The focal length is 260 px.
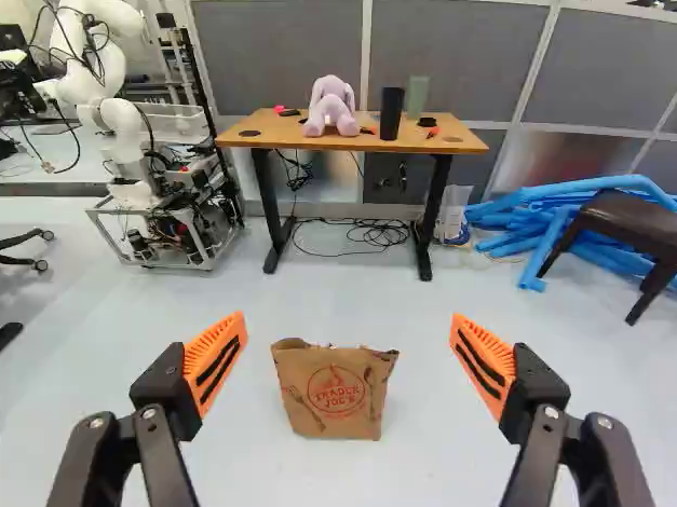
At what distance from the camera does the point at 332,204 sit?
5.884 ft

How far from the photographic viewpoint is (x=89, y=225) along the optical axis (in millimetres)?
1879

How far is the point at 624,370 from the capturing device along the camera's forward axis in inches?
37.15

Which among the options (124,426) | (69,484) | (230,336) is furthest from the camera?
(230,336)

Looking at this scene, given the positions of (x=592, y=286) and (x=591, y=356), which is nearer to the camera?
(x=591, y=356)

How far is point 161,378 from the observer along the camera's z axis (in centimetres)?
11.4

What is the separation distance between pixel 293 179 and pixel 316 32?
0.703 metres

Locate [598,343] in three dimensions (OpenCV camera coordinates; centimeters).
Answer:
(113.5, 39.3, 104.6)

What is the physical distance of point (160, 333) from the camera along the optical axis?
116.3cm

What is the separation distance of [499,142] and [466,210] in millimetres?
417

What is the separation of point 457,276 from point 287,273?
93.7 cm

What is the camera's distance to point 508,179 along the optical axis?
5.204ft

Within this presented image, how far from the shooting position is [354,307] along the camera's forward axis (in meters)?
1.250

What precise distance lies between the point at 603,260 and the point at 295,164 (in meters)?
1.839

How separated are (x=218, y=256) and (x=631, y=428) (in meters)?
1.923

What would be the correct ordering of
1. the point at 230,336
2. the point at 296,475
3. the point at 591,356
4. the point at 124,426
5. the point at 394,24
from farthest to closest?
the point at 394,24 → the point at 591,356 → the point at 296,475 → the point at 230,336 → the point at 124,426

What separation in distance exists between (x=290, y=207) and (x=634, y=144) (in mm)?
2089

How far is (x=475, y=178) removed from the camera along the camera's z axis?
1603 mm

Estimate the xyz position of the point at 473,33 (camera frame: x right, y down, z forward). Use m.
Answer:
(0.624, -1.017, 1.198)

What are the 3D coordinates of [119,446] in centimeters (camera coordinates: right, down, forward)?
(-8.9, 7.8, 10.1)

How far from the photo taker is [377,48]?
1.271m

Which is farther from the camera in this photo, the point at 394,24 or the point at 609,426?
the point at 394,24

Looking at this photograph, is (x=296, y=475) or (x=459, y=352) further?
(x=296, y=475)
